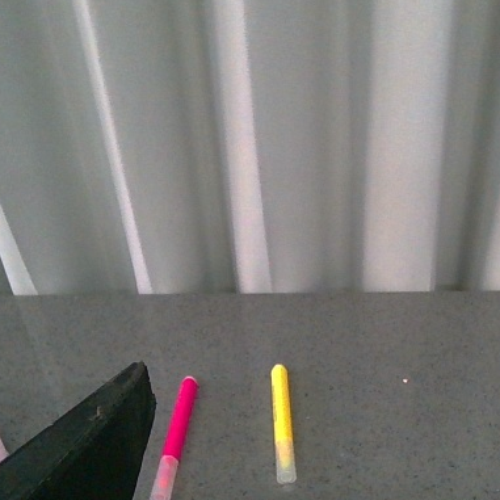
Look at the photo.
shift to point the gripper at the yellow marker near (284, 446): left by 1.4 inches; down by 11.2 inches
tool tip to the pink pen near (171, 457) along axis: 8.5 inches
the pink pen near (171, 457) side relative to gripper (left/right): left
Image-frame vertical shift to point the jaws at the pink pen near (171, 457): down
